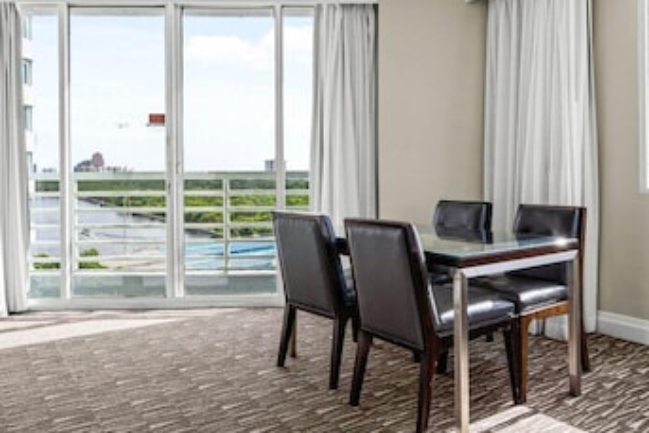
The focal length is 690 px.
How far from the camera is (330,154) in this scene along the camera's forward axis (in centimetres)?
525

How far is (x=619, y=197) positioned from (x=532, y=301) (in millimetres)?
1386

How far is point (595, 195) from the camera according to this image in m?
4.11

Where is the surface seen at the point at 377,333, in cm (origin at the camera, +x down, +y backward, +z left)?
(50, -299, -23)

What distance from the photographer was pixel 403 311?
2.78 metres

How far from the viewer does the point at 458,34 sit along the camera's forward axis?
16.5ft

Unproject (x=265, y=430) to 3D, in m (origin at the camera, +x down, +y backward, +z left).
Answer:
(0.86, -2.94, 0.23)

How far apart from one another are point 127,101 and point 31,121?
2.38ft

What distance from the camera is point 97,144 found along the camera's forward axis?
17.9 feet

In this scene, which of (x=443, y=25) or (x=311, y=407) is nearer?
(x=311, y=407)

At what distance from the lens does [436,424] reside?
114 inches

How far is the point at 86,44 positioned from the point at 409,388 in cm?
375

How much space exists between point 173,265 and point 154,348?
1.27 metres

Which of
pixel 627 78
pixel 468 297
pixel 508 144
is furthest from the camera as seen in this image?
pixel 508 144

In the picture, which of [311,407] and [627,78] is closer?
[311,407]

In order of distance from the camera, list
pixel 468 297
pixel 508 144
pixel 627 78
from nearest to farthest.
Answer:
pixel 468 297
pixel 627 78
pixel 508 144

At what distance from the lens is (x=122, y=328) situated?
4864 millimetres

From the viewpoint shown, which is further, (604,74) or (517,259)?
(604,74)

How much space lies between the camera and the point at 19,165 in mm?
5407

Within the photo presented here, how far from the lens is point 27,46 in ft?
17.8

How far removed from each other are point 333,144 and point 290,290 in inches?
70.9

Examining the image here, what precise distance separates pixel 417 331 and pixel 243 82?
3228mm

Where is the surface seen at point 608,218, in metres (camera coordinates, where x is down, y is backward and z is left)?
(0.02, -4.12, -1.77)
